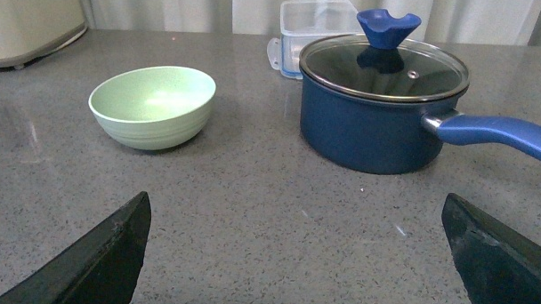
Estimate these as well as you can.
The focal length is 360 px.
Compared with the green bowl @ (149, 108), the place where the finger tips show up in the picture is lower.
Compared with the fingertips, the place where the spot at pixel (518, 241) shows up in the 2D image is lower.
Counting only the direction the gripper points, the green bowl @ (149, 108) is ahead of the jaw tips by 0.312 meters.
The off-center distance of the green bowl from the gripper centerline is 0.148 meters to the left.
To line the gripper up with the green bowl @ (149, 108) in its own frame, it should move 0.148 meters to the left and 0.135 meters down.
